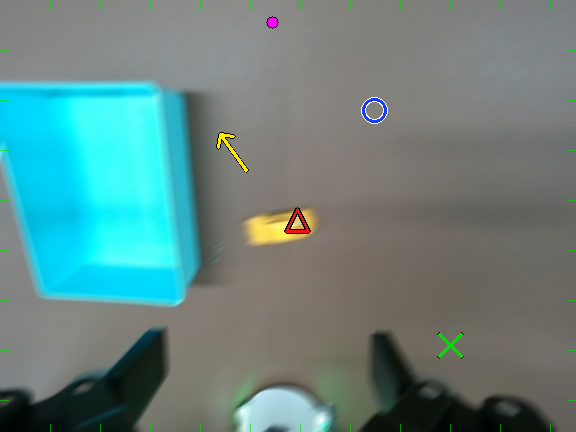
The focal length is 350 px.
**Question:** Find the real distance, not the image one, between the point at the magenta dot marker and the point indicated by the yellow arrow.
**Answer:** The point at the magenta dot marker and the point indicated by the yellow arrow sit about 17.6 centimeters from each other.

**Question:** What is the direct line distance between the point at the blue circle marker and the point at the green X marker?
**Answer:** The 3D distance between the point at the blue circle marker and the point at the green X marker comes to 44.1 centimeters.

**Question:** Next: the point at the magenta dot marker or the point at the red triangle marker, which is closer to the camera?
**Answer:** Of the two, the point at the magenta dot marker and the point at the red triangle marker, the one nearest the camera is the point at the magenta dot marker.

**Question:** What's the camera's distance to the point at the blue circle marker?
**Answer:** The point at the blue circle marker has a depth from the camera of 50.8 centimeters.

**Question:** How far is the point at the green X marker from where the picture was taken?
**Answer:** The range from the camera to the point at the green X marker is 63.2 centimeters.

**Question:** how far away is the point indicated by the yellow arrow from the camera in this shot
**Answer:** From where the picture was taken, the point indicated by the yellow arrow is about 54.3 centimeters away.

